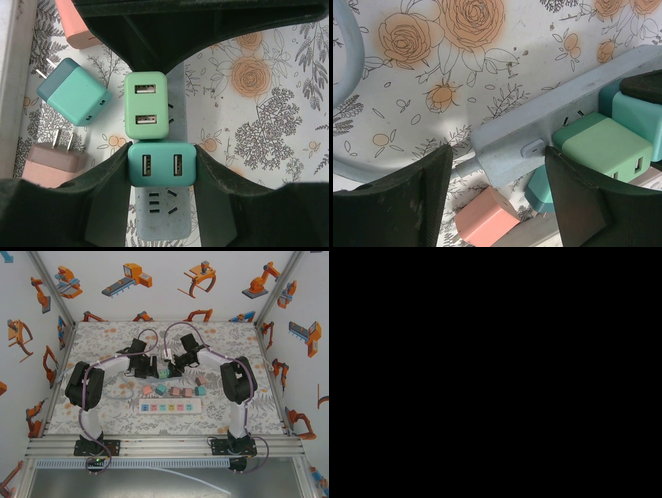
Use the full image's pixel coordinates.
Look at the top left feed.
To grasp the teal plug near 162,163, the gripper must open about 2.7 cm.
Relative to the camera, the power strip near 157,223 sits at a depth of 16.2 cm.
Measured along its longest side, the teal plug near 162,163 is about 4.0 cm.
In this image, the depth of the teal plug near 162,163 is roughly 12.0 cm.
